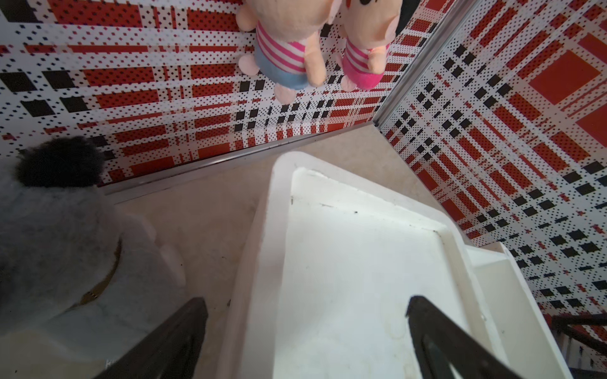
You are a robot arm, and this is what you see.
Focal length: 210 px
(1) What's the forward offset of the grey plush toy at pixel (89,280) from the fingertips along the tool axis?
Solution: 2.4 inches ahead.
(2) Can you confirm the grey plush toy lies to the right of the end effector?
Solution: no
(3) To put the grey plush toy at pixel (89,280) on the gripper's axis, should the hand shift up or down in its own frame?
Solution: Go down.
